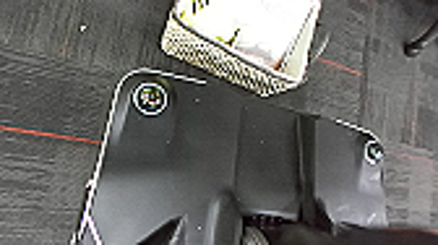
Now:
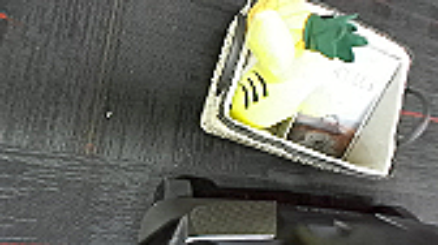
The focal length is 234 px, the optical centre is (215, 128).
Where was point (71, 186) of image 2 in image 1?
[46, 82]
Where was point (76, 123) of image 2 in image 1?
[54, 31]
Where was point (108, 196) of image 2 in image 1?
[79, 95]
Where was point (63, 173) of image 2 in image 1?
[40, 70]
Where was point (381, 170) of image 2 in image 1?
[296, 77]
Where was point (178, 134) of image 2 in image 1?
[142, 53]
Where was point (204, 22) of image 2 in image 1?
out of view
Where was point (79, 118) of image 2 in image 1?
[56, 27]
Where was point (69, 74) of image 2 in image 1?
out of view
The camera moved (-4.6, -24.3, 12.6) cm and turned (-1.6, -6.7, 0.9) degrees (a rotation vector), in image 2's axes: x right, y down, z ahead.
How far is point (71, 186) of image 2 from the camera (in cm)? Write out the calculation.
Same point in image 1: (46, 82)
Lens distortion: small
With the camera's turn undone = (46, 82) rotated by (1.6, 6.7, -0.9) degrees = (83, 81)
Parallax in y = 81 − 186 = -105 px
Pixels from centre = 81 − 128 = -47 px
Depth = (focal length × move down − pixels from centre × move ahead) / parallax = (234 × (-24.3) − (-47) × 12.6) / (-105) = (-5686.2 − (-592.2)) / (-105) = -5094 / (-105) = 48.5 cm
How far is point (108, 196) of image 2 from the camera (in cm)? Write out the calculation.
Same point in image 1: (79, 95)
Lens distortion: small
With the camera's turn undone = (79, 95) rotated by (1.6, 6.7, -0.9) degrees = (112, 92)
Parallax in y = 92 − 196 = -104 px
Pixels from centre = 92 − 128 = -36 px
Depth = (focal length × move down − pixels from centre × move ahead) / parallax = (234 × (-24.3) − (-36) × 12.6) / (-104) = (-5686.2 − (-453.6)) / (-104) = -5232.6 / (-104) = 50.3 cm
